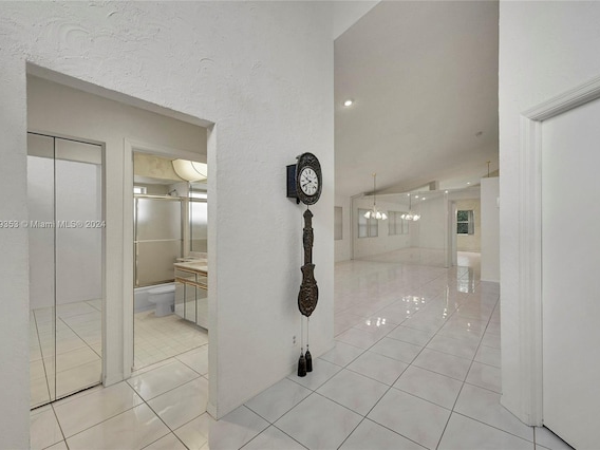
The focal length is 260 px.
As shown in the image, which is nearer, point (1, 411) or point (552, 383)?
point (1, 411)

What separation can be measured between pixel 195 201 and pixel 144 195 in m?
0.77

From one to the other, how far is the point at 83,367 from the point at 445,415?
8.71 feet

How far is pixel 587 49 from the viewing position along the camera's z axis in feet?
4.06

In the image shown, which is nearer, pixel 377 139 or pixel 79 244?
pixel 79 244

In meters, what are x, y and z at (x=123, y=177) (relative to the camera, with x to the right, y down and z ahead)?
(-1.39, -0.37, 2.08)

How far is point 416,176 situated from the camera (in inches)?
331

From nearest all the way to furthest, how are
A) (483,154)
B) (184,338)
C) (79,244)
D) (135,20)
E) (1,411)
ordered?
1. (1,411)
2. (135,20)
3. (79,244)
4. (184,338)
5. (483,154)

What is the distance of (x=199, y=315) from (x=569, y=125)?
3.60 meters

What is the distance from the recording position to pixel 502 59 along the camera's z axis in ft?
5.43

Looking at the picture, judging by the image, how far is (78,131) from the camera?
6.32ft

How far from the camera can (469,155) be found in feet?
24.5

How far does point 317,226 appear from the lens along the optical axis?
2.39 metres

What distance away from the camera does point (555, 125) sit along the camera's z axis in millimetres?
1439

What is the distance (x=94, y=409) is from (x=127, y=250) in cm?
109

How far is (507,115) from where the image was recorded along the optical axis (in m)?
1.62

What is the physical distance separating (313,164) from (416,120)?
3.71 meters

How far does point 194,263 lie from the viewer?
3479mm

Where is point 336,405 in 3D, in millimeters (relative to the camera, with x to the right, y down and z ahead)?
(254, 1232, 1753)

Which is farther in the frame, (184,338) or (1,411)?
(184,338)

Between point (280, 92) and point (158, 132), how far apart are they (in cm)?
114

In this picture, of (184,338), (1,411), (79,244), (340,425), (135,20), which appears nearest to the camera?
(1,411)

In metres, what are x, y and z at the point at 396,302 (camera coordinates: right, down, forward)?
(1.56, 1.25, 4.08)
